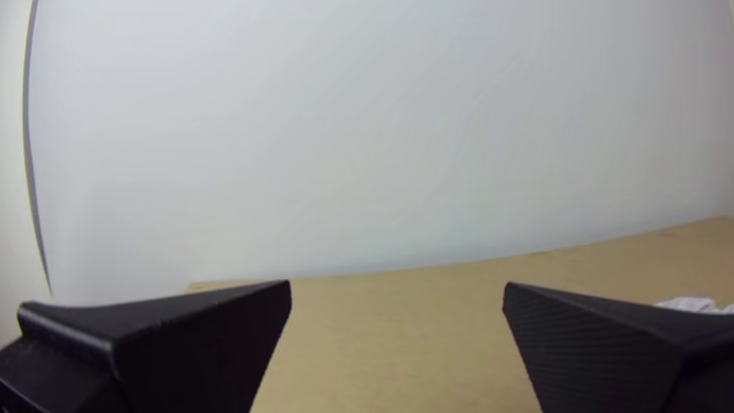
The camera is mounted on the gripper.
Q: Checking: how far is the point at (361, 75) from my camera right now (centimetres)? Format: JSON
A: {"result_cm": 53.5}
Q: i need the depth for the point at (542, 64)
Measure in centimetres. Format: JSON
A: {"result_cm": 55.1}
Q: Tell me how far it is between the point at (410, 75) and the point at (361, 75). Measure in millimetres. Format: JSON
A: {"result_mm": 76}
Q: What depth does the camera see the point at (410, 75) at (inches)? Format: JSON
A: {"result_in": 21.3}
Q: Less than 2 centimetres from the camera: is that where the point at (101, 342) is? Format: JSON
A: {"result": false}
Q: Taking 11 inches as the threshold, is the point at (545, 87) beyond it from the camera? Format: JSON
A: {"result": true}
